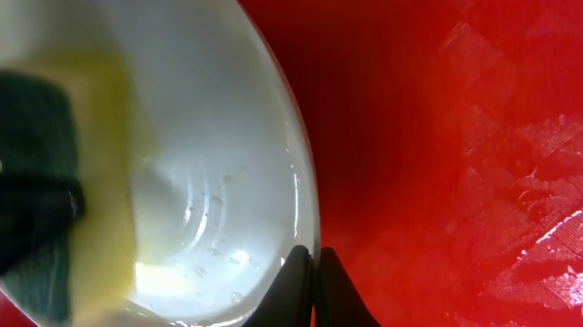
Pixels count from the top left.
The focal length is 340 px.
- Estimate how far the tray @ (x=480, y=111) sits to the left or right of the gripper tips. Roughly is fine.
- 0.04 m right.
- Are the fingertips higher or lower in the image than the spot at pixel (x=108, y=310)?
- Higher.
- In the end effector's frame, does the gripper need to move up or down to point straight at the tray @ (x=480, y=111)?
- Up.
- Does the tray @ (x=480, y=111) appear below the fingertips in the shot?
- No.
